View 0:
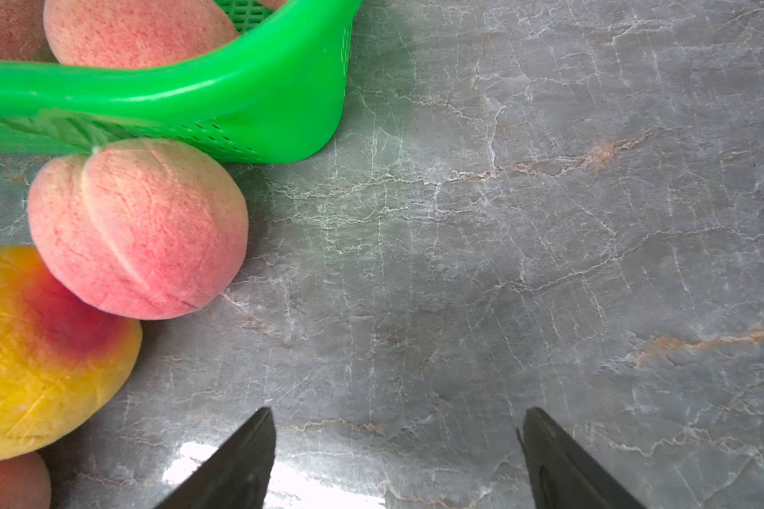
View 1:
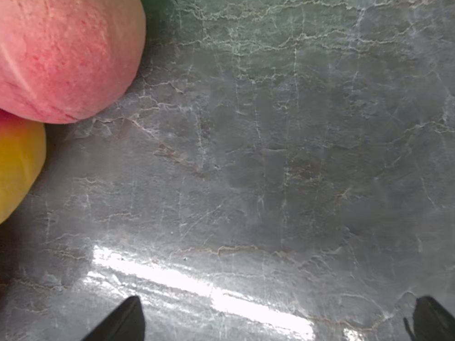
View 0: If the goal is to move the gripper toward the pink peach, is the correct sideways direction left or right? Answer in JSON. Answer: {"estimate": "left"}
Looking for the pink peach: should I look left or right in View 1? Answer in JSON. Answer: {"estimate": "left"}
